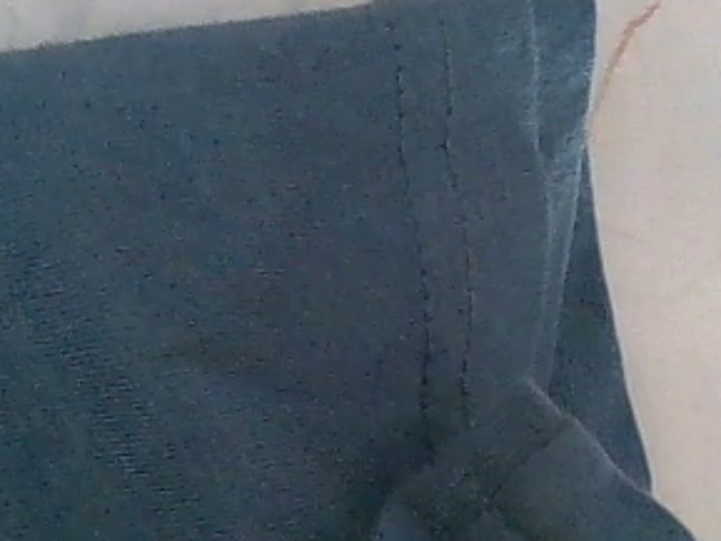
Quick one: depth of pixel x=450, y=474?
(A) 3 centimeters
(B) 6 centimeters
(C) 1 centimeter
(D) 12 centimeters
(D)
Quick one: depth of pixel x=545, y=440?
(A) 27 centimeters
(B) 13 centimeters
(B)
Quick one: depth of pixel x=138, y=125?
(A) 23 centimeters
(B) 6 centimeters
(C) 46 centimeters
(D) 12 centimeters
(D)
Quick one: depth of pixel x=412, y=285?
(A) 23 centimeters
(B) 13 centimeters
(B)
